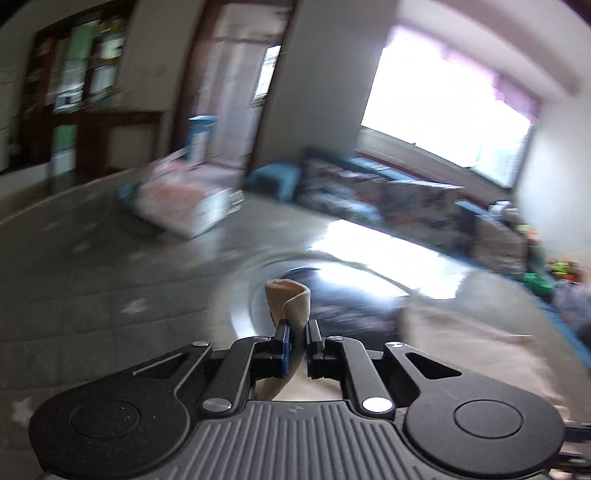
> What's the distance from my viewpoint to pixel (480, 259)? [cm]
183.3 cm
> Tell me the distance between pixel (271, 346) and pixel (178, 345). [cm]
14.6 cm
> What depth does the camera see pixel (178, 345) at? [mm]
217 mm
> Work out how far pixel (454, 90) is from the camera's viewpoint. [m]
2.145 m
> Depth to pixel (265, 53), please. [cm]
323.9 cm
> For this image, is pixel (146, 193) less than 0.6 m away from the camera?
Yes
